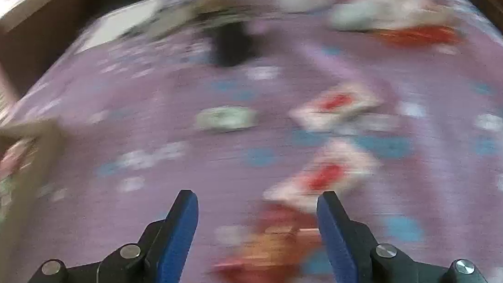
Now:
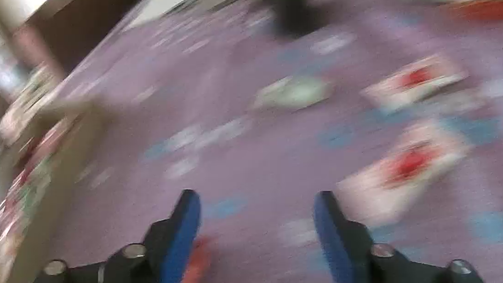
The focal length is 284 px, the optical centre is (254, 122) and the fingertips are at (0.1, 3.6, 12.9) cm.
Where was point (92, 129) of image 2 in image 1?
[51, 149]
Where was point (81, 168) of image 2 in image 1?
[40, 186]
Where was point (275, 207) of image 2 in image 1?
[210, 216]
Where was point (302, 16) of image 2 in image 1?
[240, 46]
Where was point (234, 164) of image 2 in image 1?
[177, 180]
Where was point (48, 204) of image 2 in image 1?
[11, 220]
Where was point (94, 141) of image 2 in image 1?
[52, 160]
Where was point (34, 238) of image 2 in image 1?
[0, 252]
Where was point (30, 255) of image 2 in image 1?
out of view
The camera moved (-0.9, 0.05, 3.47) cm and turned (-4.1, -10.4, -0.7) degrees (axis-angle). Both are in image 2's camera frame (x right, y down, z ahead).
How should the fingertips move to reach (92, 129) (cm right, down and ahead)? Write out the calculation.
Match in image 1: (51, 149)
Lens distortion: too large to triangulate
Estimated depth: about 30.3 cm
Right of the camera: about -19.6 cm
Down from the camera: about 0.8 cm
From the fingertips = (right, down, depth) - fingertips = (-19.6, 0.8, 30.3) - (0.1, 3.6, 12.9) = (-19.7, -2.8, 17.4) cm
Between the fingers? no
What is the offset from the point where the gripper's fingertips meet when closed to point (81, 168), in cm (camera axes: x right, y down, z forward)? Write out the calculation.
Match in image 1: (40, 186)
Lens distortion: too large to triangulate
Estimated depth: about 28.3 cm
Right of the camera: about -20.2 cm
Down from the camera: about 5.3 cm
From the fingertips = (right, down, depth) - fingertips = (-20.2, 5.3, 28.3) - (0.1, 3.6, 12.9) = (-20.3, 1.7, 15.4) cm
Between the fingers? no
